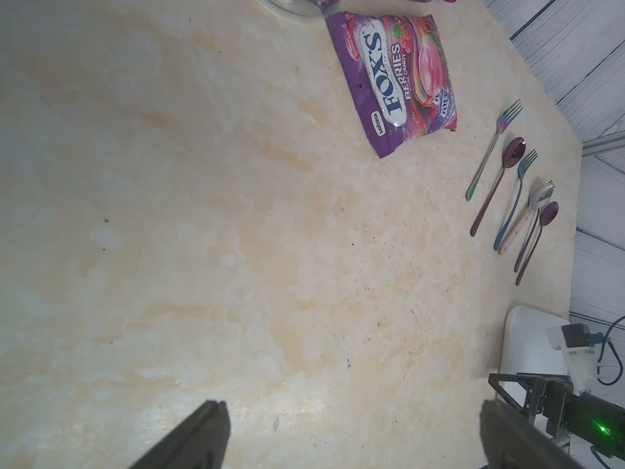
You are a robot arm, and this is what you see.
In image space, the end effector points at the purple candy bag at (388, 49) after moving up.
Seen from the wrist camera, the purple candy bag at (388, 49) is offset from the fingertips by 1.9 inches to the right.
The purple candy bag at (388, 49) lies ahead of the gripper tips, along the gripper axis, by 10.6 inches.
